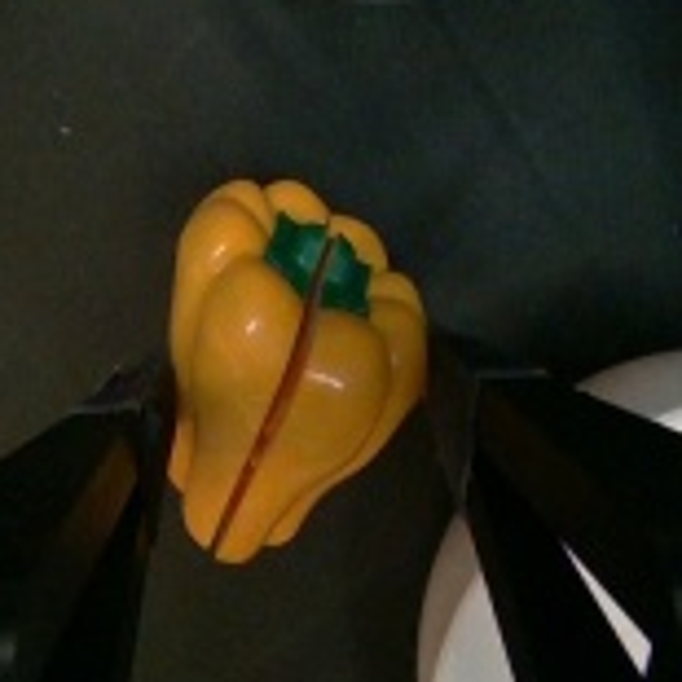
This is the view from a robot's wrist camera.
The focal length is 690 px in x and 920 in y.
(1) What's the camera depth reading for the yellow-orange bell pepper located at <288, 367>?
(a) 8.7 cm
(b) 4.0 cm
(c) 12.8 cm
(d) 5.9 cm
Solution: (c)
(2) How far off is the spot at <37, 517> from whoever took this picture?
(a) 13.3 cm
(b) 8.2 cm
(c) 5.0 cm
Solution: (b)
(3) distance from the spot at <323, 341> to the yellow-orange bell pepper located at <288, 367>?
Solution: 0.7 cm
